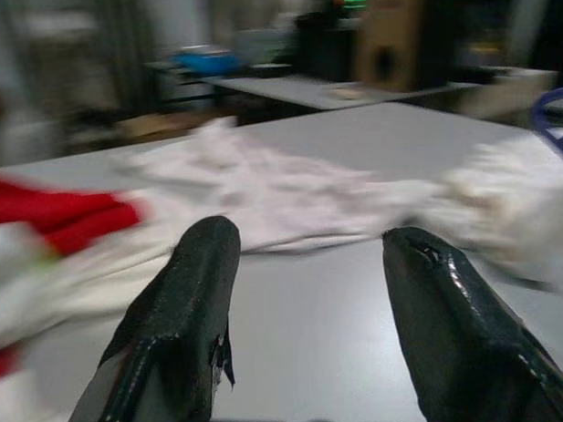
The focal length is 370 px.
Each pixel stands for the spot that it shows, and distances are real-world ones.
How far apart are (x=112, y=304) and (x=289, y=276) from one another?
143 millimetres

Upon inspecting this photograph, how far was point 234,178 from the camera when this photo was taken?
511mm

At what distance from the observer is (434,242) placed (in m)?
0.082

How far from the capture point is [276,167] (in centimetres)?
53.2

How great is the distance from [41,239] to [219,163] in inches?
11.63

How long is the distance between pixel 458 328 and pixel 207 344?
44 mm

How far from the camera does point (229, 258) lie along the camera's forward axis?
3.32 inches

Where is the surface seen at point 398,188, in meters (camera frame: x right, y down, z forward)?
(0.140, -0.027, 0.449)

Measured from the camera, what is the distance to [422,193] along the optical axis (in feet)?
1.412

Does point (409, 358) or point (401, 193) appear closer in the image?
point (409, 358)

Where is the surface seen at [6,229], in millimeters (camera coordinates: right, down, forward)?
(-207, 14, 276)

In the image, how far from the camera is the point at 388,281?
0.323ft

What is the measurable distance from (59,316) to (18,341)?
28 millimetres

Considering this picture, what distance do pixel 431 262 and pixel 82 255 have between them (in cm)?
32.1

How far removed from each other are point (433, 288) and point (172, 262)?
0.051 m

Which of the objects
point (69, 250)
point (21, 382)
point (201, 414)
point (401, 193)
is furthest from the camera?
point (401, 193)

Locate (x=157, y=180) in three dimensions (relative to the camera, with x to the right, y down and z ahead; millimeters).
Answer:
(-180, -44, 536)

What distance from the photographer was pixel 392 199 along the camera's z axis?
0.424 m

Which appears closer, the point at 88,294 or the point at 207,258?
the point at 207,258

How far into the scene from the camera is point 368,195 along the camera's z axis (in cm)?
43.6

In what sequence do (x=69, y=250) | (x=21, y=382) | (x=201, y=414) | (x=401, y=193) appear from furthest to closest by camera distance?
(x=401, y=193) > (x=69, y=250) > (x=21, y=382) > (x=201, y=414)

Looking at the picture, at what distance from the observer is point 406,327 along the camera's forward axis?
0.085 m

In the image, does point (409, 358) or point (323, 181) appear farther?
point (323, 181)
